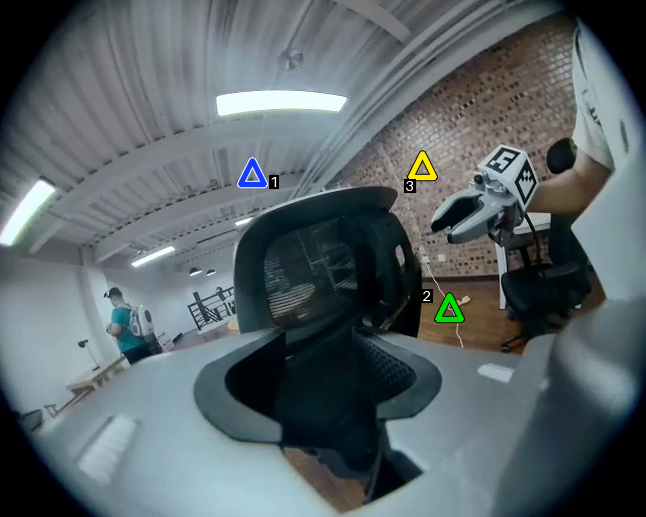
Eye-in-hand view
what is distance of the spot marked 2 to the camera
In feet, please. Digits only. 4.5
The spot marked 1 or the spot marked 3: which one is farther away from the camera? spot marked 1
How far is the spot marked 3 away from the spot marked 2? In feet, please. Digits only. 5.8
